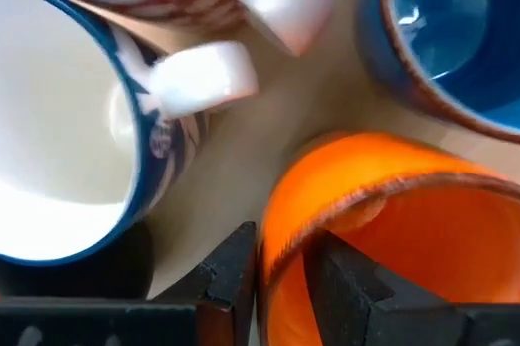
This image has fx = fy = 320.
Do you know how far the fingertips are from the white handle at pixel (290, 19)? 6.7 centimeters
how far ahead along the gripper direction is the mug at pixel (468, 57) 7.6 centimeters
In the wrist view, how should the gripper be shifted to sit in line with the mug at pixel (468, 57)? Right 9.7 centimeters and up 5.9 centimeters
